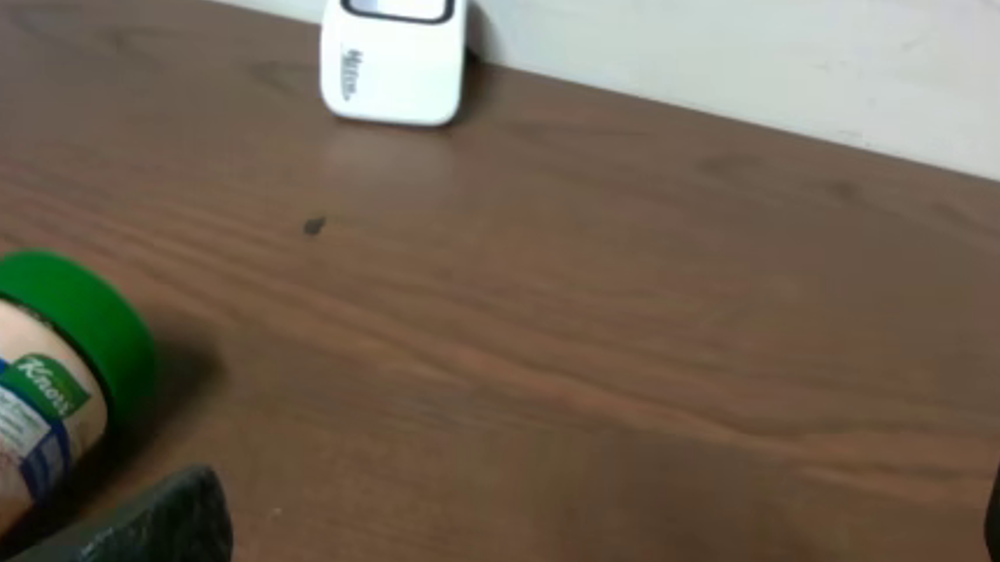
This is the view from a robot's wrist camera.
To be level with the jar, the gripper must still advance 0.104 m.
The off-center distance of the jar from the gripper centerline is 0.167 m left.
